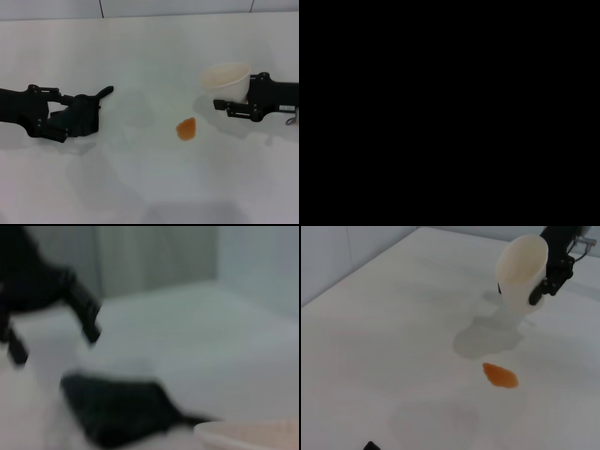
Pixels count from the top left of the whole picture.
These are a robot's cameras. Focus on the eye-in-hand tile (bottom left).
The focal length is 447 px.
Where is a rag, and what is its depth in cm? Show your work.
Position in the image: (118, 408)
Endpoints: (129, 443), (137, 381)
Span in the image = sqrt((137 - 129)^2 + (443 - 381)^2) = 63 px
Physical span ≈ 5.9 cm
Distance = focal length * physical span / span in the image = 447 * 5.9 / 63 = 41.9 cm
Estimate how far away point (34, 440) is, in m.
0.433
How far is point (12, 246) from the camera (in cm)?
39.9
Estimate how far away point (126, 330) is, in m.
0.667
